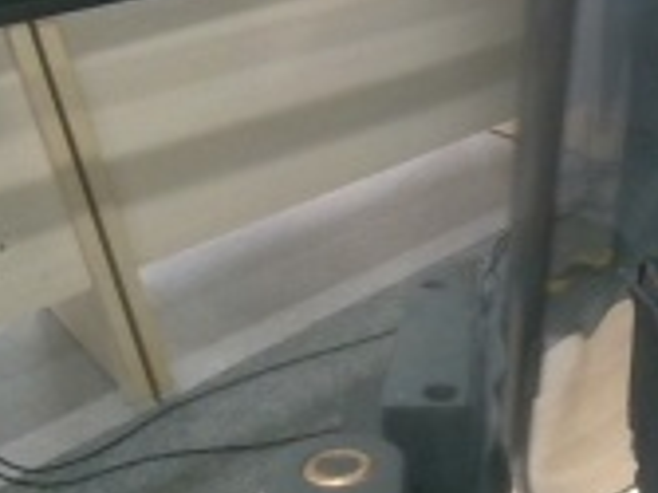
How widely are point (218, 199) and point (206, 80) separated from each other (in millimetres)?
189

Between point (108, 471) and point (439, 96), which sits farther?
point (439, 96)

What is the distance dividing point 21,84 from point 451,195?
3.483ft

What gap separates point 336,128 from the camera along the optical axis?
147.0cm

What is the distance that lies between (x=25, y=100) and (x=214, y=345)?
58.1 centimetres

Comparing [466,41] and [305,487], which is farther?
[466,41]

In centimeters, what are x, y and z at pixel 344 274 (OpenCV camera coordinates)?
(3.9, 5.7, 177.4)

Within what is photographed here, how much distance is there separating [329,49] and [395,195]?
0.679 meters

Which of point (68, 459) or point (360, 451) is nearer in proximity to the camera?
point (360, 451)

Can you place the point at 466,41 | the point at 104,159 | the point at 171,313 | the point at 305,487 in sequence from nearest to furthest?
the point at 305,487, the point at 104,159, the point at 466,41, the point at 171,313

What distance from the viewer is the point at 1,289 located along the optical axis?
1.264 m

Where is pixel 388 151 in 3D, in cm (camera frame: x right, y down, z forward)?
(11.1, -16.8, 154.0)

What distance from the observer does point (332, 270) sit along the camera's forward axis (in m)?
1.790

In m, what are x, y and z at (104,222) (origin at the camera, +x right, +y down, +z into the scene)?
(-0.316, -0.033, 1.316)

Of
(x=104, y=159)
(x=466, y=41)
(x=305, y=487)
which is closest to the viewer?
(x=305, y=487)

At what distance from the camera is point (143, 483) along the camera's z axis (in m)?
1.328

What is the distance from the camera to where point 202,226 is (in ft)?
4.644

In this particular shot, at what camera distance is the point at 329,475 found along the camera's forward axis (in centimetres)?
7.3

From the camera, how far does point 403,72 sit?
1.496 m

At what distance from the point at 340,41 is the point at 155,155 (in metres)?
0.347

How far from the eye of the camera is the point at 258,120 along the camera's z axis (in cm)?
139.4

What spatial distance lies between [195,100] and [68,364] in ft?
1.883

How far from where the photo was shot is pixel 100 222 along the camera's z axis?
1.314 m
